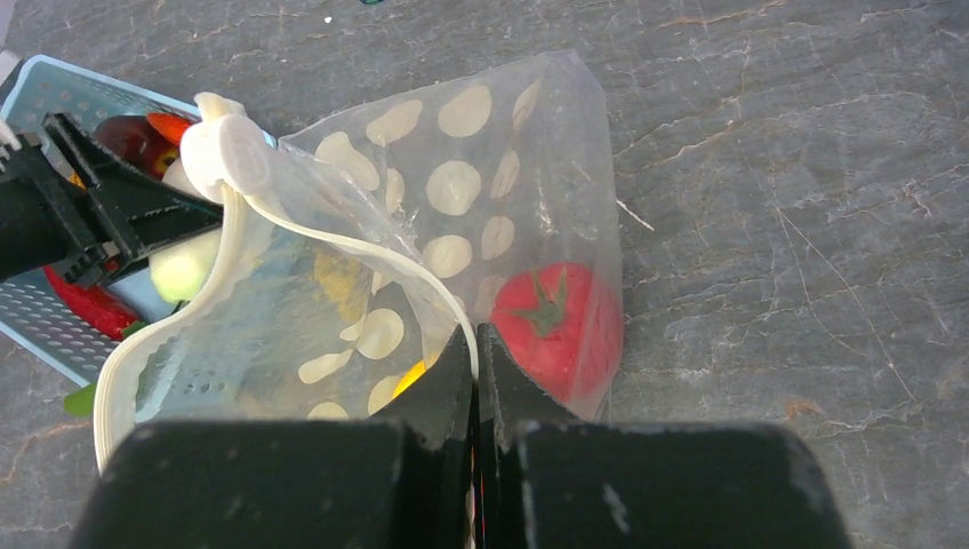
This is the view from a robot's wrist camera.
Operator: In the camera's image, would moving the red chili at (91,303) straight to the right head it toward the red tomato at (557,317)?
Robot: yes
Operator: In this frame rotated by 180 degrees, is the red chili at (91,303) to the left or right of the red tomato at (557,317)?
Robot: right
